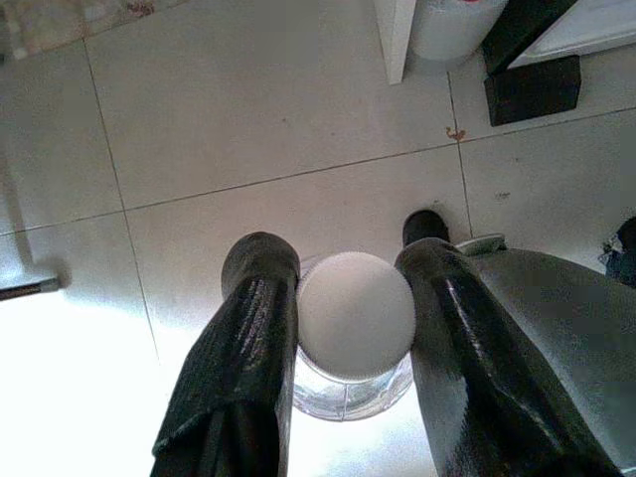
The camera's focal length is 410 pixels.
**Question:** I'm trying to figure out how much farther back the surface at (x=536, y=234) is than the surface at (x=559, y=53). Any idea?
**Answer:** About 8.5 centimeters.

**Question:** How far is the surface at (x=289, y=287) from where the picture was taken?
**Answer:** About 8.1 centimeters.

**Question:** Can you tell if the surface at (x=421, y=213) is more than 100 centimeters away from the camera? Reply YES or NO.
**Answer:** NO.

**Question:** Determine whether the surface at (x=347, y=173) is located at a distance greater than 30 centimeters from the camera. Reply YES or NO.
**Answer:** YES.

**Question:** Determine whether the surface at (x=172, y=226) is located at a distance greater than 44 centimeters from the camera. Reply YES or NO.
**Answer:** YES.

